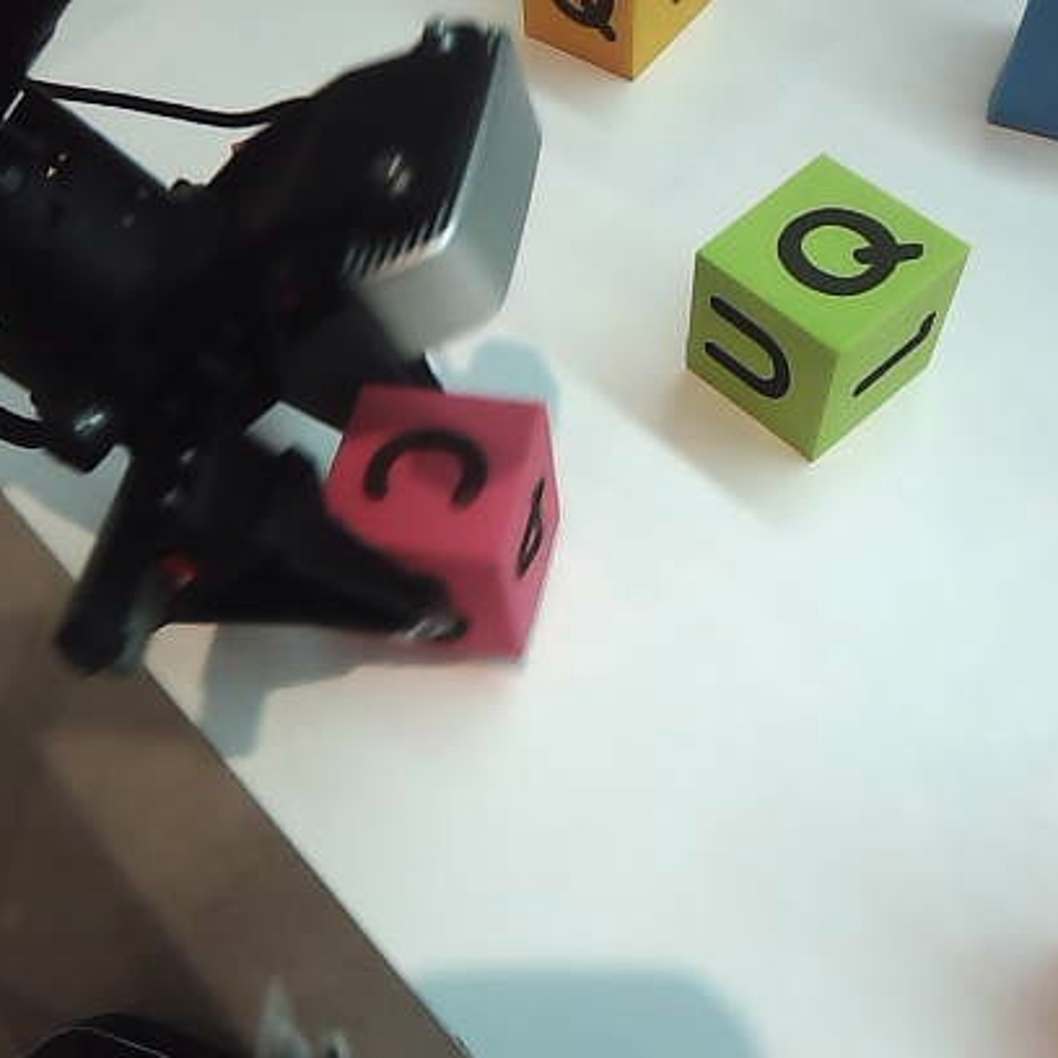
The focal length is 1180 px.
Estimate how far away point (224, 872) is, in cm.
110.0
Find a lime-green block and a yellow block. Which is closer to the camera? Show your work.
Lime-green block: at (823, 296), depth ≈ 31.4 cm
Yellow block: at (621, 50), depth ≈ 41.9 cm
Depths: 31.4 < 41.9
Answer: lime-green block
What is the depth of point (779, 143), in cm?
40.5
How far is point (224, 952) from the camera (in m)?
1.067
